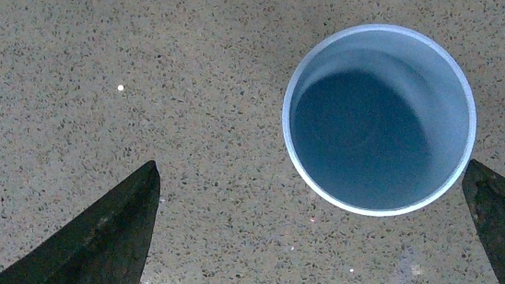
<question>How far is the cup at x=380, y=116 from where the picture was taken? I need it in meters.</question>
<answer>It's about 0.245 meters away.</answer>
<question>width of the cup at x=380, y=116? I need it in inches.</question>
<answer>3.0 inches wide.</answer>
